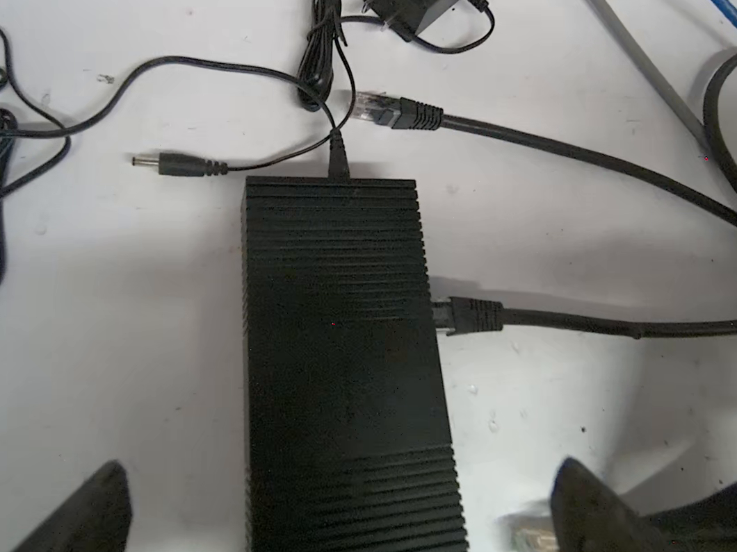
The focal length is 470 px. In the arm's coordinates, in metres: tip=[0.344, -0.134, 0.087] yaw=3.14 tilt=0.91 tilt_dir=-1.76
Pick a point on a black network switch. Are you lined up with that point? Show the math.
Black network switch: at (345, 312)
Going straight down, the gripper lands at: (293, 469)
Error right in the image ≈ 0.016 m
Error up in the image ≈ 0.045 m
Image right, in the arm's axes = (cos(yaw), sin(yaw)) = (cos(3.14), sin(3.14)) = (-1.000, 0.002)
Image up, in the arm's axes = (-sin(yaw), cos(yaw)) = (-0.002, -1.000)
Move = error right × image right + error up × image up = 0.016 × (-1.000, 0.002) + 0.045 × (-0.002, -1.000) = (-0.016, -0.045) m
Target = tip + move = (0.344, -0.134) + (-0.016, -0.045) = (0.328, -0.179) m
Distance to move = √((-0.016)² + (-0.045)²) = 0.048 m
Lined up (within 0.02 m)? 0.048 ≥ 0.02, so no
